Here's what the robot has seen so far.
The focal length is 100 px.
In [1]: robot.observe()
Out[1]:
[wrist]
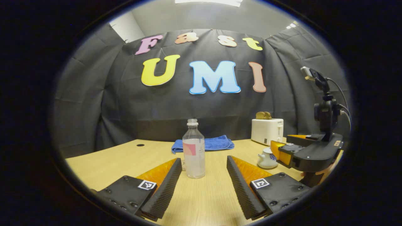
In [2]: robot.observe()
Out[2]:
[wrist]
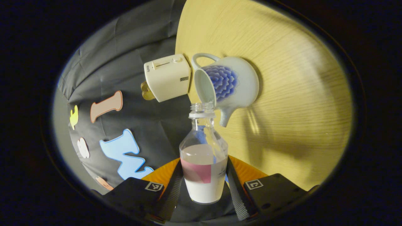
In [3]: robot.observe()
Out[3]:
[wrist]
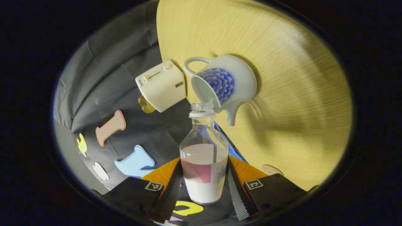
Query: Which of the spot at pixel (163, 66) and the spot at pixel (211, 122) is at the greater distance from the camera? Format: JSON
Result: {"result": "spot at pixel (163, 66)"}
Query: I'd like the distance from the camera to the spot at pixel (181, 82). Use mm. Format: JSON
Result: {"result_mm": 358}
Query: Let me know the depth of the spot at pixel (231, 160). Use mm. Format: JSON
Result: {"result_mm": 117}
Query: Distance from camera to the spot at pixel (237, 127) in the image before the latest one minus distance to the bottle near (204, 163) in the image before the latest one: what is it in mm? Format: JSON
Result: {"result_mm": 138}
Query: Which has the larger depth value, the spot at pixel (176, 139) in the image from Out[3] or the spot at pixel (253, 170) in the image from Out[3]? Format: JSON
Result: {"result": "spot at pixel (176, 139) in the image from Out[3]"}
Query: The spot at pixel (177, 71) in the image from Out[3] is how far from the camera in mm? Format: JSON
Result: {"result_mm": 326}
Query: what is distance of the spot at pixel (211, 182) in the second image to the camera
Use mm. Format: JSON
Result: {"result_mm": 100}
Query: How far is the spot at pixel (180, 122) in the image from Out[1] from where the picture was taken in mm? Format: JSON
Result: {"result_mm": 688}
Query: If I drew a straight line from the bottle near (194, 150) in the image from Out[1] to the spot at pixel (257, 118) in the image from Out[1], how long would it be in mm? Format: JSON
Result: {"result_mm": 546}
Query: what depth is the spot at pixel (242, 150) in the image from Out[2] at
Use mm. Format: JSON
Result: {"result_mm": 242}
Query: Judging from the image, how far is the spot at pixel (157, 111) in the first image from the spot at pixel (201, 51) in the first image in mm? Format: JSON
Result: {"result_mm": 669}
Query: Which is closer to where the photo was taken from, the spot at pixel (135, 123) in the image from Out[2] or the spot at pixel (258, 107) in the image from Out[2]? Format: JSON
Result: {"result": "spot at pixel (258, 107) in the image from Out[2]"}
